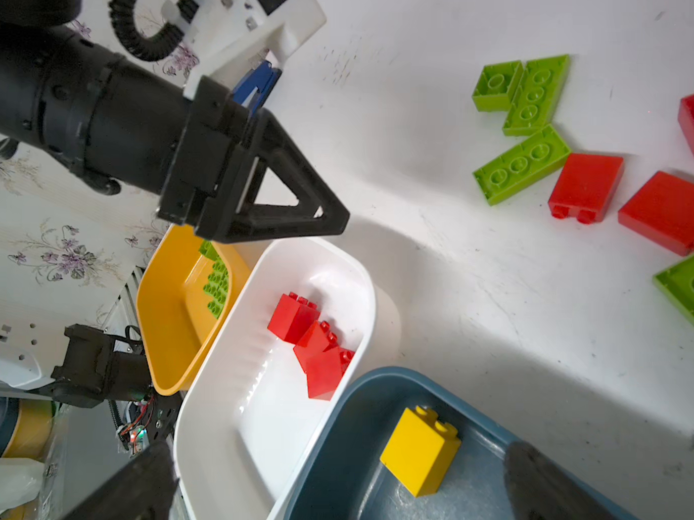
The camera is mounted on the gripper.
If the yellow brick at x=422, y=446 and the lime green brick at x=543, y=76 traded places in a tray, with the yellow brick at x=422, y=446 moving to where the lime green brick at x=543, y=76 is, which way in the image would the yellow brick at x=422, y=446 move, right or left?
Right
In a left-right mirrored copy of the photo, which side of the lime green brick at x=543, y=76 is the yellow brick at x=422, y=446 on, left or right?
Right
